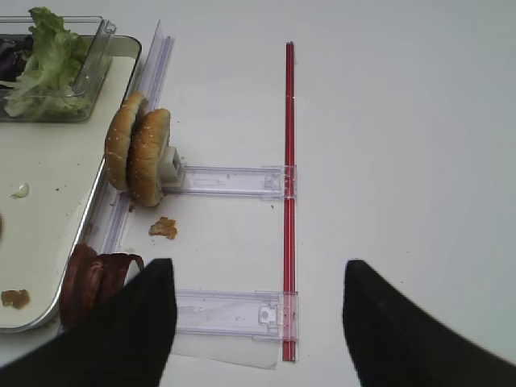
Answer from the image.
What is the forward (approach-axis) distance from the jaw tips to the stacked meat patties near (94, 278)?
approximately 0.139 m
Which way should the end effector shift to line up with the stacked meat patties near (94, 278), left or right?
left
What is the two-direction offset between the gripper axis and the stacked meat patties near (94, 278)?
left: 0.117 m; down: 0.094 m
